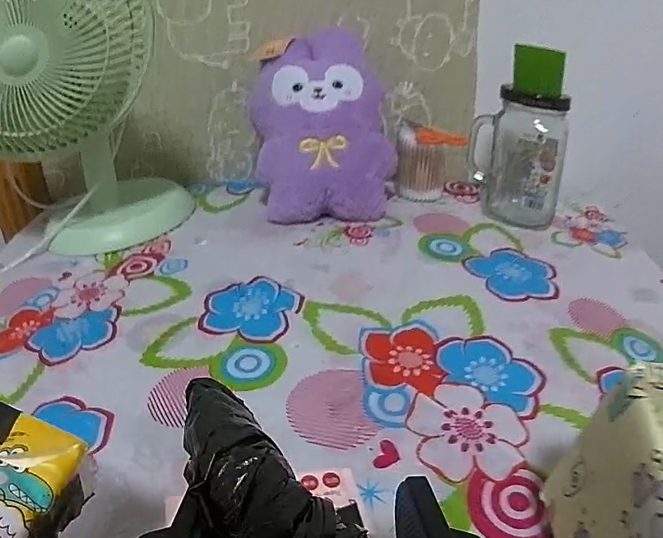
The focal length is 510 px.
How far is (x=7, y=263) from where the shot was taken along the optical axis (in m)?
0.457

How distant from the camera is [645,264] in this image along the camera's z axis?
44.4cm

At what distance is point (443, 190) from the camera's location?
0.587 metres

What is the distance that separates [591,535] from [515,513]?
66 mm

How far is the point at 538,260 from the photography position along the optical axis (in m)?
0.435

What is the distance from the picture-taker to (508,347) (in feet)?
1.065

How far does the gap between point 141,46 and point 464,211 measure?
355 mm

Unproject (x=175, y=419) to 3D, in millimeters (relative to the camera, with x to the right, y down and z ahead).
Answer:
(-89, 84, 270)

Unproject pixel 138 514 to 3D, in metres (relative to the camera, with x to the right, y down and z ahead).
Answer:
(-0.094, 0.116, 0.211)

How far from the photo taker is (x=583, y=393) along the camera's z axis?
28.4 cm

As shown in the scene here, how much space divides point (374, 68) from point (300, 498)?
55.3 centimetres

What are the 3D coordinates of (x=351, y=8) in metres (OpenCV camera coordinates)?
(0.025, -0.302, 0.528)

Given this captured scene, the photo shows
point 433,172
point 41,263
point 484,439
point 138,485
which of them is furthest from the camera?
point 433,172

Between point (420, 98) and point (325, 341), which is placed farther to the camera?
point (420, 98)

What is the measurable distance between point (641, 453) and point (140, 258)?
427 millimetres

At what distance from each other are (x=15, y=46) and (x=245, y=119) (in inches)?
12.12

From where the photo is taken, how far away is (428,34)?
54.2 centimetres

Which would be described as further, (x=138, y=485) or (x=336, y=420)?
(x=336, y=420)

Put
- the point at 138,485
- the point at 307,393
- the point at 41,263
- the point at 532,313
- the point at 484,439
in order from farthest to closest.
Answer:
the point at 41,263
the point at 532,313
the point at 307,393
the point at 484,439
the point at 138,485

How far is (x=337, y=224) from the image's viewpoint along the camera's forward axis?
495 mm

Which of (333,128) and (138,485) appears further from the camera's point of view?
(333,128)

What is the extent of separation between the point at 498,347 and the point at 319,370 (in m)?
0.122

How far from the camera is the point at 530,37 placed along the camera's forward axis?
536 millimetres
